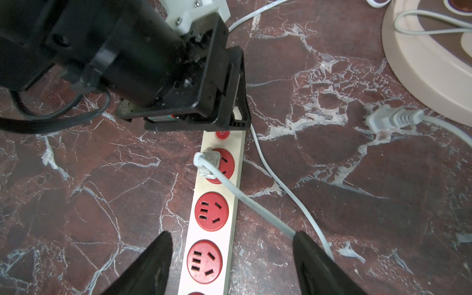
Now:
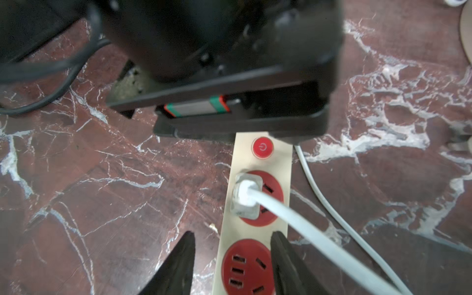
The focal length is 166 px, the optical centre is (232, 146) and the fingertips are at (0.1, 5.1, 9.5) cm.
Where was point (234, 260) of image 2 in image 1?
[202, 204]
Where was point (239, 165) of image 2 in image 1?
[206, 145]
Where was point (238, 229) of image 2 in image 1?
[205, 186]
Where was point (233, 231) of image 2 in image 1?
[202, 187]
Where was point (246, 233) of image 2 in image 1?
[210, 188]
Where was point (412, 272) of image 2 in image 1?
[326, 208]
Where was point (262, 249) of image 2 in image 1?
[220, 197]
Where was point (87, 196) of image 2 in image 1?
[107, 176]
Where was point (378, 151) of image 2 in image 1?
[311, 129]
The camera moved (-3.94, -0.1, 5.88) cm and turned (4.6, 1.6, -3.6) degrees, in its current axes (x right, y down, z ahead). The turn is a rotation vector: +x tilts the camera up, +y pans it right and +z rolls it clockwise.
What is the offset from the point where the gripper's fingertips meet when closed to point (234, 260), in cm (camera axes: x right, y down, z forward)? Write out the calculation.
In image 1: (202, 204)
Lens distortion: small
With the camera's turn undone = (202, 204) rotated by (-4.6, -1.6, 3.6) degrees = (192, 218)
Shift in x = 192 - 234 = -42 px
Pixels from centre = 192 - 232 = -40 px
Depth = (focal length * move right - pixels from centre * move ahead) / shift = (166 * (-3.94) - (-40) * 5.88) / (-42) = (-654.04 - (-235.2)) / (-42) = -418.84 / (-42) = 10.0 cm
Right of the camera ~ 0.1 cm
Down from the camera ~ 6.5 cm
Offset = (right, down, depth) - fingertips = (0.1, 6.5, 10.0) - (0.1, 5.1, 9.5) = (0.0, 1.4, 0.5) cm
Between the fingers? maybe
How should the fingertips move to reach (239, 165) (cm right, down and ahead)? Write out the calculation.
In image 1: (206, 145)
Lens distortion: small
With the camera's turn undone = (206, 145) rotated by (-4.6, -1.6, 3.6) degrees = (201, 157)
Shift in x = 201 - 239 = -38 px
Pixels from centre = 201 - 232 = -31 px
Depth = (focal length * move right - pixels from centre * move ahead) / shift = (166 * (-3.94) - (-31) * 5.88) / (-38) = (-654.04 - (-182.28)) / (-38) = -471.76 / (-38) = 12.4 cm
Right of the camera = (x - centre x) * depth / focal length = (239 - 232) * 12.4 / 166 = 0.5 cm
Down from the camera = (y - centre y) * depth / focal length = (165 - 146) * 12.4 / 166 = 1.4 cm
Offset = (right, down, depth) - fingertips = (0.5, 1.4, 12.4) - (0.1, 5.1, 9.5) = (0.4, -3.7, 2.9) cm
Between the fingers? no
